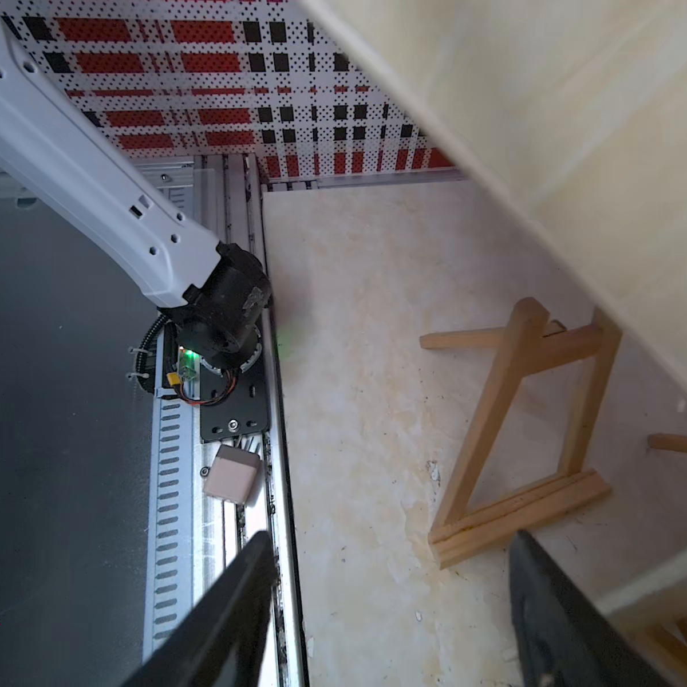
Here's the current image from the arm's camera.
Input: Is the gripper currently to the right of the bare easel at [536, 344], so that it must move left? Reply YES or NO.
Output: NO
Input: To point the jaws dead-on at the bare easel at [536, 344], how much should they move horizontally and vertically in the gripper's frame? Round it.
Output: 10 cm right, 3 cm down.
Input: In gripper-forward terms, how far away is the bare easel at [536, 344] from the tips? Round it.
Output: 16 cm forward.
